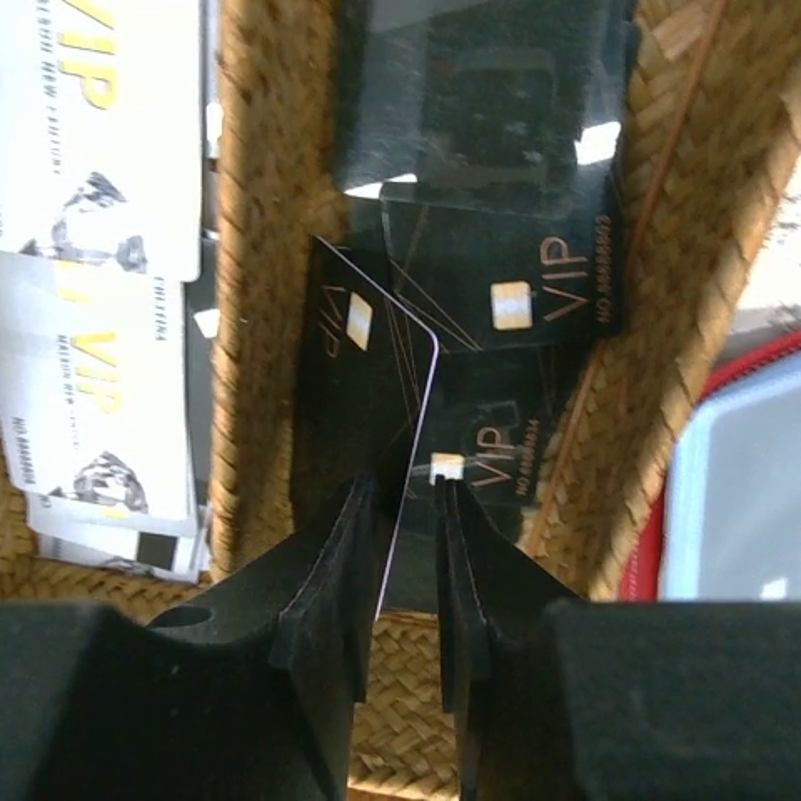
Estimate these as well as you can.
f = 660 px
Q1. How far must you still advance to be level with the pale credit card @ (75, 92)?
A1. around 6.3 cm

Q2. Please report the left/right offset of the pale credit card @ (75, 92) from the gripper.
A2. left by 7.2 cm

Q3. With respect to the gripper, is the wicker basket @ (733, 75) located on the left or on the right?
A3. right

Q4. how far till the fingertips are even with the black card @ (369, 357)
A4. around 2.9 cm

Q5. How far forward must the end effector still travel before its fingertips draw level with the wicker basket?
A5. around 4.4 cm

